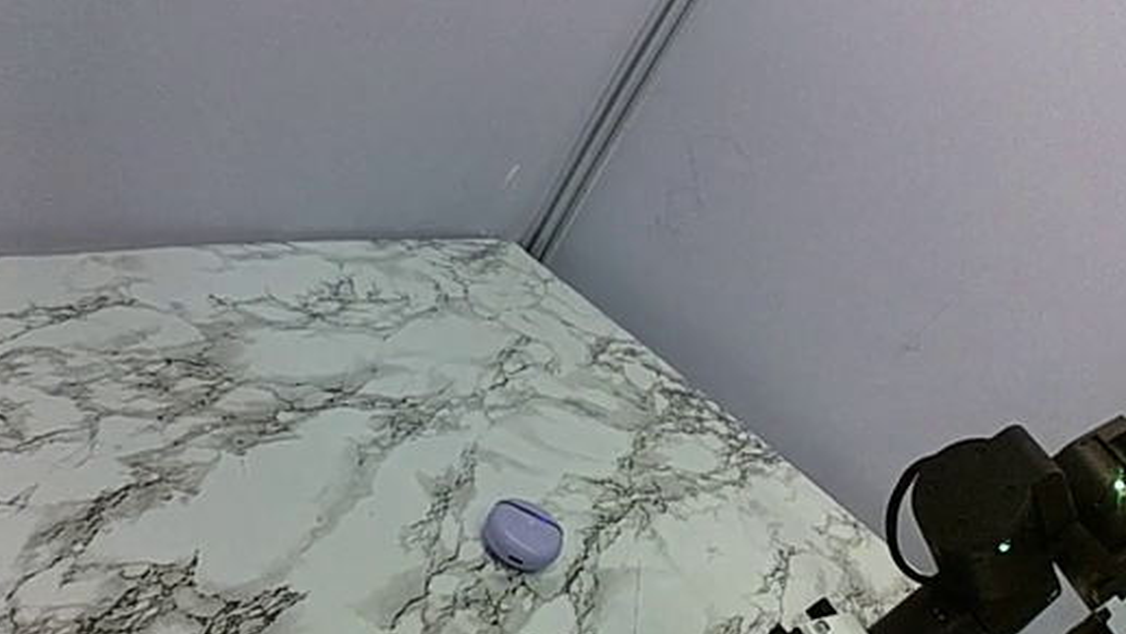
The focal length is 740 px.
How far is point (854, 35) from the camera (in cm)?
71.8
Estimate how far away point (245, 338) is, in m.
0.470
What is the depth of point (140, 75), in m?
0.413
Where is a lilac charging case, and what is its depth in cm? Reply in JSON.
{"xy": [523, 537], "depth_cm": 42.8}
